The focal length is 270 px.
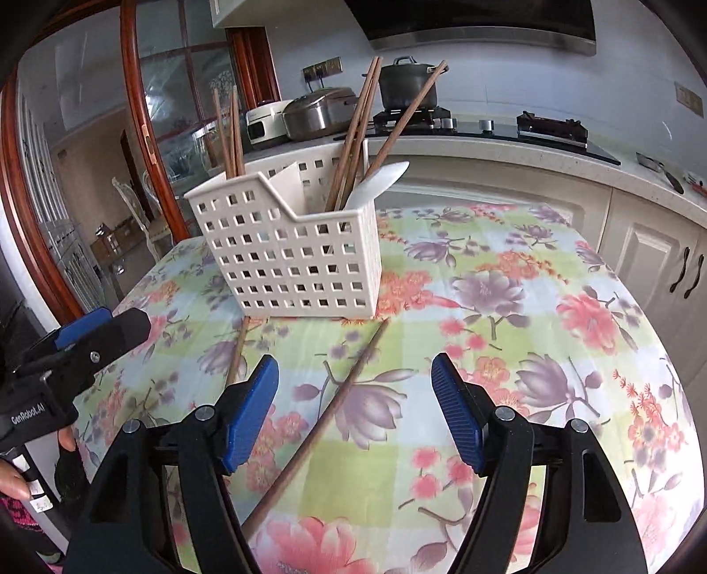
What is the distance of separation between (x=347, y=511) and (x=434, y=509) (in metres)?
0.052

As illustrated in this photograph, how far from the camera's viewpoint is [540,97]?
646 millimetres

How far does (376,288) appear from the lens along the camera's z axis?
25.9cm

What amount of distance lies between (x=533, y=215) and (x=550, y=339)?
0.281 metres

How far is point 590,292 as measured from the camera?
220mm

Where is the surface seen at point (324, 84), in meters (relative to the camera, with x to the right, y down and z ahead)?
(-0.163, -1.088, 1.117)

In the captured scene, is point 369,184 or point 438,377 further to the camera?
point 369,184

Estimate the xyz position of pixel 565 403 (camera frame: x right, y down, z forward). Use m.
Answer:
(0.155, 0.082, 0.144)

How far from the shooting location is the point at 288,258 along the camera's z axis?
0.218m

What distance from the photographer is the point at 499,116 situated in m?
0.804

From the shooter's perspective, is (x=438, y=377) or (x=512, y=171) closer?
(x=438, y=377)

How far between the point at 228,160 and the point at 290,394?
23.2 centimetres

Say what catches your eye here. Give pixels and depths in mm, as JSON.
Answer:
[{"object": "holder", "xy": [292, 251], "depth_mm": 219}, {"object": "white spoon", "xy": [380, 181], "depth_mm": 170}]

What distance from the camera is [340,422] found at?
0.578 feet

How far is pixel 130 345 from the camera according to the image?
100 mm

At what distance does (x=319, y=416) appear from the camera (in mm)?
182

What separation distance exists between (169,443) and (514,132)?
889 millimetres

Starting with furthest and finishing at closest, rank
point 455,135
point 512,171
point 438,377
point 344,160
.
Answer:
point 455,135 > point 512,171 > point 344,160 > point 438,377
